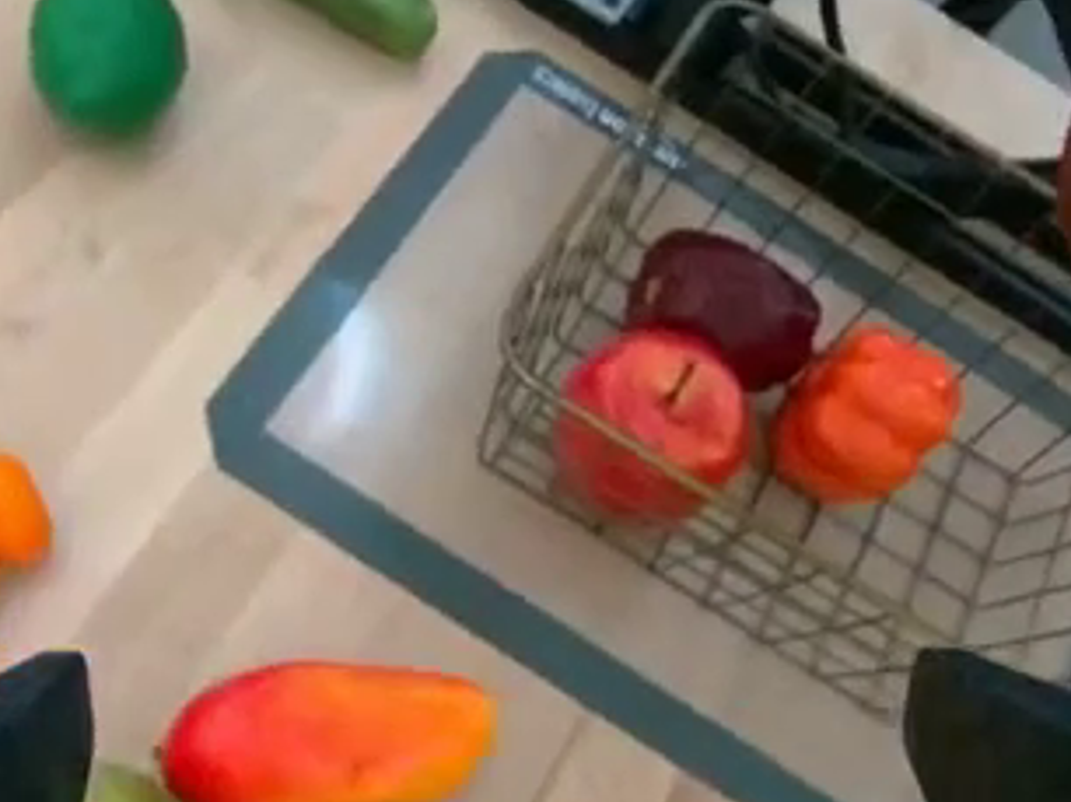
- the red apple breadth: 8 centimeters
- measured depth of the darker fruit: 49 centimeters
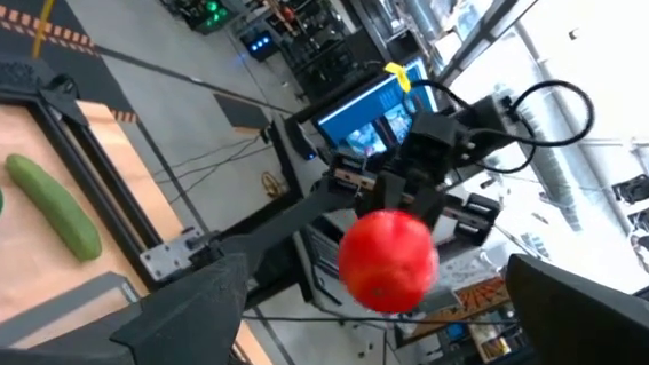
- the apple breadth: 8 centimeters
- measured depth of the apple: 27 centimeters
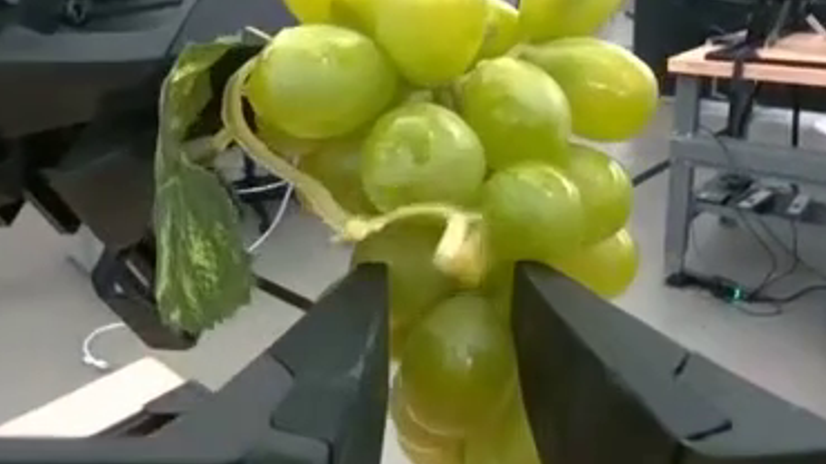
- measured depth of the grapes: 10 centimeters
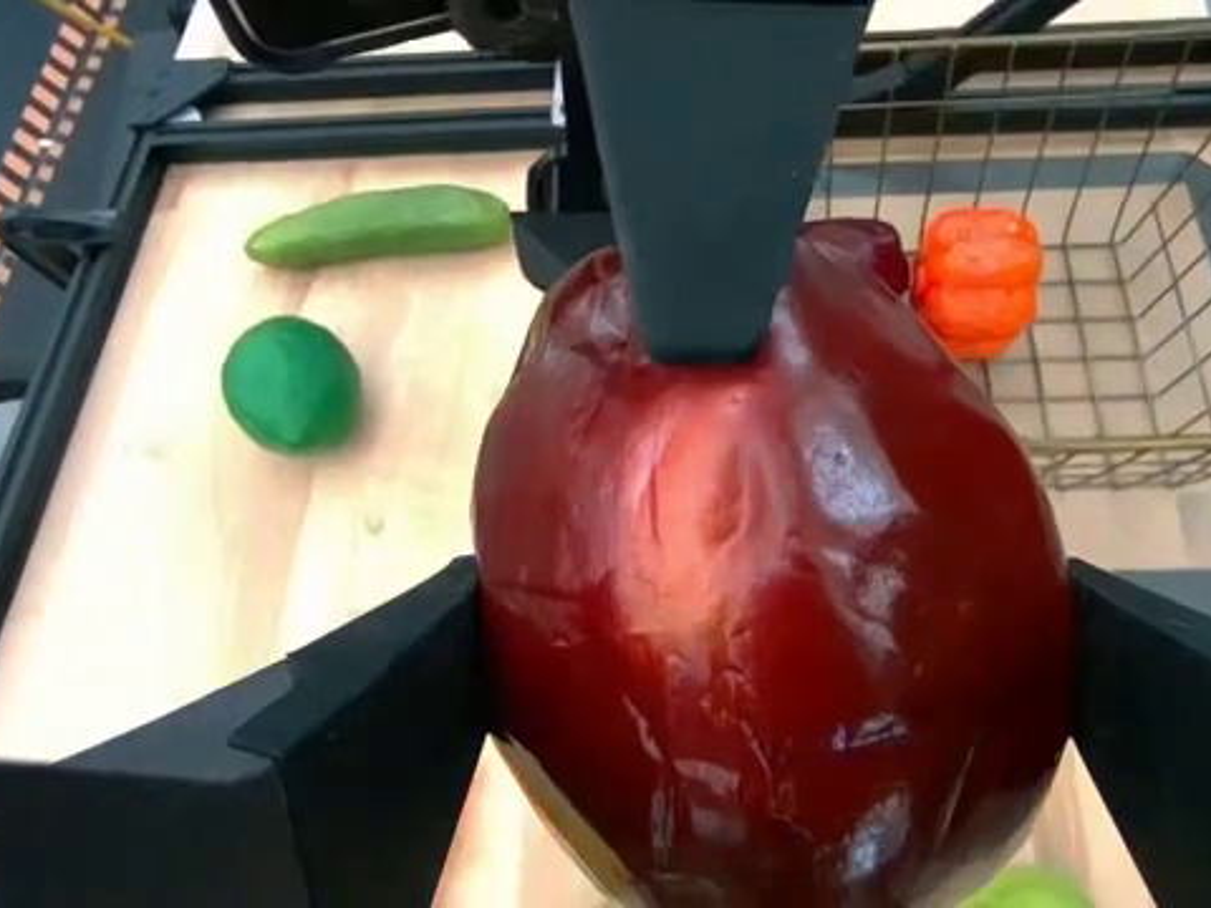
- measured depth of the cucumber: 50 centimeters
